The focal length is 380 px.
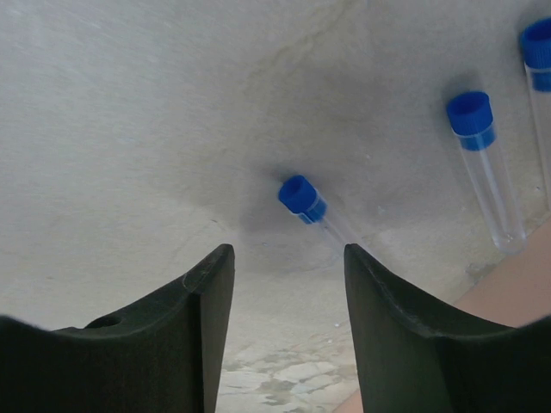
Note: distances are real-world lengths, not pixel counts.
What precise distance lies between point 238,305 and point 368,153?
111mm

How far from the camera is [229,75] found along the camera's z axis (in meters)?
0.117

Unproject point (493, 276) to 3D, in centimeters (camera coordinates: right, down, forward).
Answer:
(11.0, 3.5, 18.2)

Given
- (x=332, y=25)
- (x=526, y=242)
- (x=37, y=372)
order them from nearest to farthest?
(x=37, y=372) → (x=332, y=25) → (x=526, y=242)

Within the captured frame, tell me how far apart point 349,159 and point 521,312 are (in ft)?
0.356

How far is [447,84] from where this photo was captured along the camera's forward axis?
0.119 m

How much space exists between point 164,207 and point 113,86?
0.051 metres

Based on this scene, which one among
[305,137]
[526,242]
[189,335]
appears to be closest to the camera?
[189,335]

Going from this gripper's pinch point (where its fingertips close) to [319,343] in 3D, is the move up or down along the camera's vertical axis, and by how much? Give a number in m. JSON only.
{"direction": "down", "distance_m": 0.068}

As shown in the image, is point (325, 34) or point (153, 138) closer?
point (325, 34)

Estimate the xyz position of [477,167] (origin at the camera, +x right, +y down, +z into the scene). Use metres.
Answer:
(0.078, -0.015, 0.140)

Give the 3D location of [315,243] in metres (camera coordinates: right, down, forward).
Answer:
(0.018, 0.017, 0.169)

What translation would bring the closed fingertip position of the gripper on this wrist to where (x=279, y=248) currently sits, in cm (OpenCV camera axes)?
(-0.3, 0.1, 2.1)

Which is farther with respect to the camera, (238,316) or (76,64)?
(238,316)

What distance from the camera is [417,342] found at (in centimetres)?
6.0

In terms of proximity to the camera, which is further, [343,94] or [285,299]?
[285,299]

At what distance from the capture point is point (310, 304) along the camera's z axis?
201mm

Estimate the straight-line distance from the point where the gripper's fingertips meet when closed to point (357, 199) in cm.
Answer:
3.5

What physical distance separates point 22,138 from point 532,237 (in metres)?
0.211

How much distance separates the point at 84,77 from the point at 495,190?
15.5 centimetres

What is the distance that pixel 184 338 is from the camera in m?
0.080

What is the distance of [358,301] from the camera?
0.373ft

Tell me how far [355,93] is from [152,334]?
9.4 cm

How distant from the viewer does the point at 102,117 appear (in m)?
0.127

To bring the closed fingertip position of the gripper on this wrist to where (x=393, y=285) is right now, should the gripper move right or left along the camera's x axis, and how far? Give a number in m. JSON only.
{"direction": "right", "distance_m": 0.026}

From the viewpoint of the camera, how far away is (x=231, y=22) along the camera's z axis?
0.351ft

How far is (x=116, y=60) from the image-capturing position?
11.4 centimetres
